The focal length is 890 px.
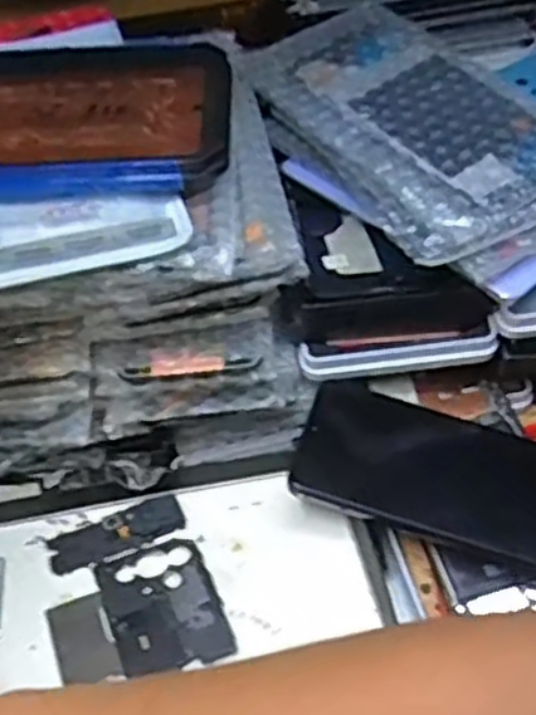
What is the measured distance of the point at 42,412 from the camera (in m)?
0.424

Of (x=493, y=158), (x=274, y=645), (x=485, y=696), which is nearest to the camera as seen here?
(x=485, y=696)

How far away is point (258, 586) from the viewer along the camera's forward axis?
1.325 feet

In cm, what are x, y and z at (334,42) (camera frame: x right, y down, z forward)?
(3.6, -17.0, 49.1)

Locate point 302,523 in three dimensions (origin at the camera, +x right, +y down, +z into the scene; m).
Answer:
(0.017, 0.081, 0.426)

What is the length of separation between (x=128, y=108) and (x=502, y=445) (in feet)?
0.797

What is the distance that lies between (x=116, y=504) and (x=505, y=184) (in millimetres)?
237

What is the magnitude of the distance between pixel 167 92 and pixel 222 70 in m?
0.031

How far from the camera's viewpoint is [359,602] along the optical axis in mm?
395

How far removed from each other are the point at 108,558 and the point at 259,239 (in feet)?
0.537

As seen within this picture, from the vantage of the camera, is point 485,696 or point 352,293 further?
point 352,293

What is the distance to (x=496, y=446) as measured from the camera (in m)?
0.442

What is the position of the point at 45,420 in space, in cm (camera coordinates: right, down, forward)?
(-10.7, 3.1, 42.7)

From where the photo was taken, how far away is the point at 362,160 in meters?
0.431

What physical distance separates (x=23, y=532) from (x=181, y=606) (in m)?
0.089

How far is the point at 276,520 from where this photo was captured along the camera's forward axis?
428 millimetres

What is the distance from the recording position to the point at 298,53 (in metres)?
0.487

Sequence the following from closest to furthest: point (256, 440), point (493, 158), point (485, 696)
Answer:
point (485, 696) < point (493, 158) < point (256, 440)

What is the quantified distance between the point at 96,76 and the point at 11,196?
0.261ft

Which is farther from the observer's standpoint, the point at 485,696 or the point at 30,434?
the point at 30,434

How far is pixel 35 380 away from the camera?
414mm

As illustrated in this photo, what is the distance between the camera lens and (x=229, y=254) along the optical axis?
1.269 ft
